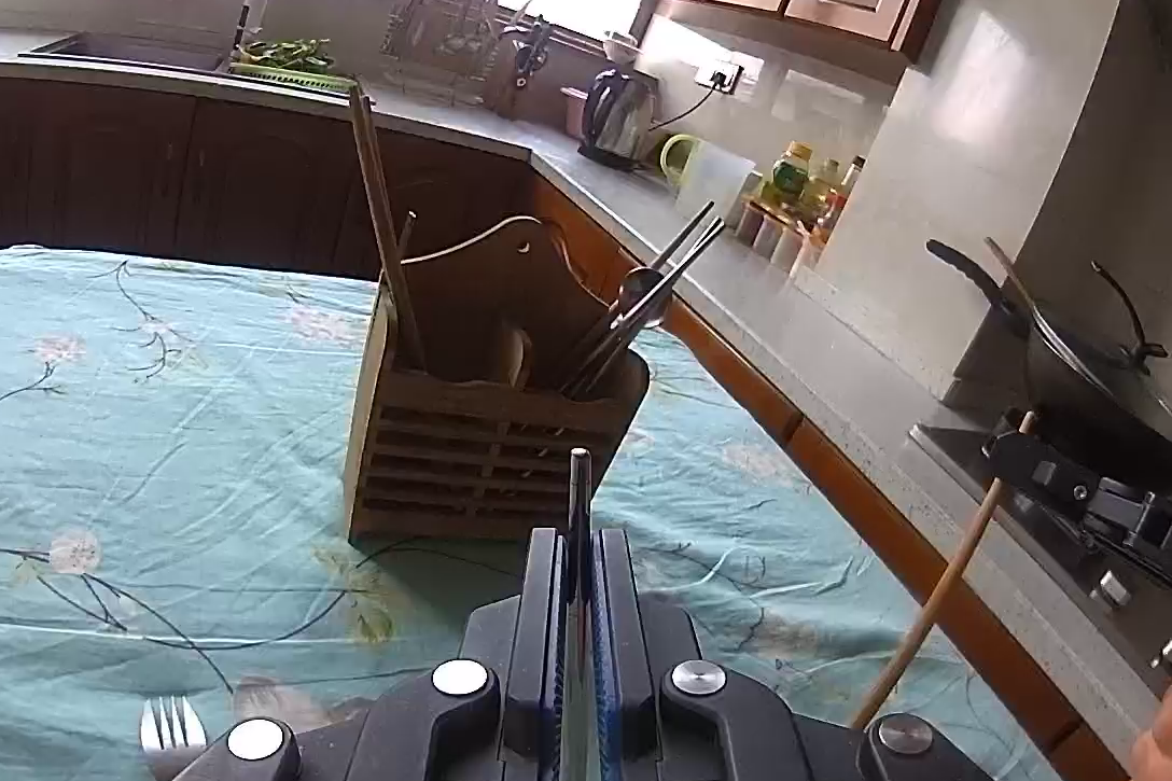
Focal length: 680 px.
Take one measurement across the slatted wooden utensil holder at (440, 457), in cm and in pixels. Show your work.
Physical size ≈ 19.9 cm
Edge pixels: (496, 227), (496, 537)
Size in the image = 537 − 227 = 310 px
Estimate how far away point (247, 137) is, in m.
1.204
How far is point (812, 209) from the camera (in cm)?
149.6
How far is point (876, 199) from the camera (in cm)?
116.5
